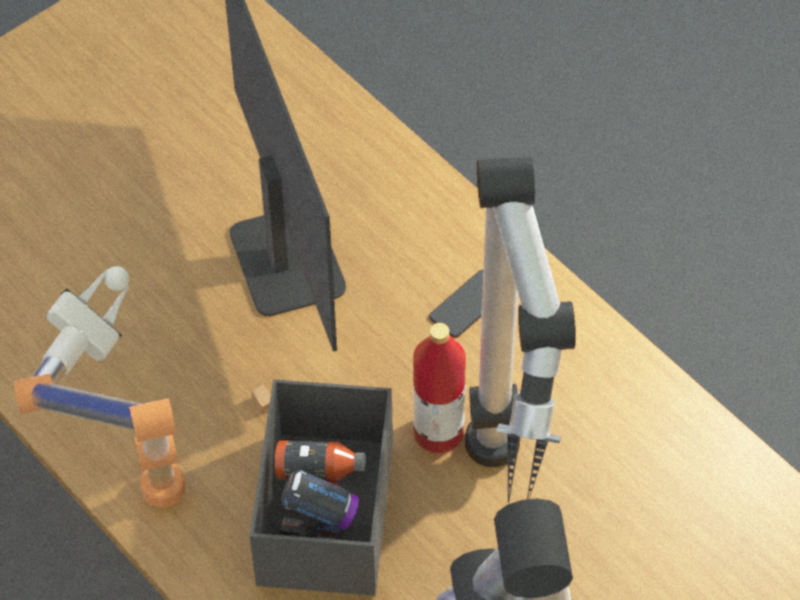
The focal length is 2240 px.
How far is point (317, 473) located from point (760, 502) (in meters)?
0.762

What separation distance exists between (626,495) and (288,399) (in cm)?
59.7

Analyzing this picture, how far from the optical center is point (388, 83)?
17.436 ft

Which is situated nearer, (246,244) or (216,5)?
(246,244)

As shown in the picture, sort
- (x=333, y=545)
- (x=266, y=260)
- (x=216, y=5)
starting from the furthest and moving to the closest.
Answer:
(x=216, y=5) > (x=266, y=260) > (x=333, y=545)

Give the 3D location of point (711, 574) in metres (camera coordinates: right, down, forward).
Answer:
(0.518, 0.456, 3.727)

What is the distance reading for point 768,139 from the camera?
5207 millimetres

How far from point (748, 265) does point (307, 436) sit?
1492 millimetres

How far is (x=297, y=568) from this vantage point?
365.7 centimetres

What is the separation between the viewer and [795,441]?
473.7 centimetres

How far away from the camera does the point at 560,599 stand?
331.1 cm

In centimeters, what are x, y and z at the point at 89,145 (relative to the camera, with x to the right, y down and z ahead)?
(-59.0, -29.4, 426.3)

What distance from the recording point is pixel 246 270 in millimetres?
4080

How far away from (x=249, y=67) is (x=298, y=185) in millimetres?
300

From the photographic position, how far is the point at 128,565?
4.581m

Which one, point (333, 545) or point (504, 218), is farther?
point (333, 545)

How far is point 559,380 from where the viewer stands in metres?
3.949

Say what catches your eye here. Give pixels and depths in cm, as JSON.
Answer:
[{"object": "jar", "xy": [319, 500], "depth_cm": 359.9}, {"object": "phone", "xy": [461, 306], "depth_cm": 403.2}]
